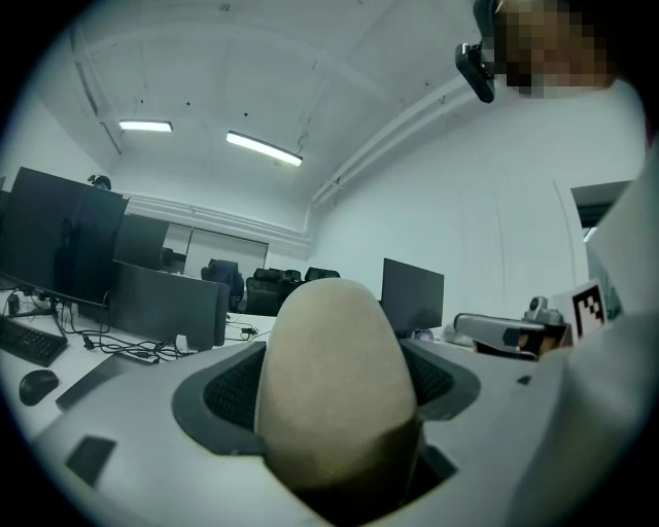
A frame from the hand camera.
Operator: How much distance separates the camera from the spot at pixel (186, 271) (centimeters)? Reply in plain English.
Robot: I'd say 242cm.
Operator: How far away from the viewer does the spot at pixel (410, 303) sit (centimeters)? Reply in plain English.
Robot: That's 77cm.
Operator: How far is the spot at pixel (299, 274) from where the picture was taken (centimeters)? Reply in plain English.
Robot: Approximately 264cm.
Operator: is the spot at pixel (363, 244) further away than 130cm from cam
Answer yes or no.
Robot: yes
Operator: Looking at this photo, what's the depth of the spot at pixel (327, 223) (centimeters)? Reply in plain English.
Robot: Roughly 305cm.
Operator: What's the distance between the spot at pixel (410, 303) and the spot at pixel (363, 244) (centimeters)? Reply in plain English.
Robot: Roughly 136cm.
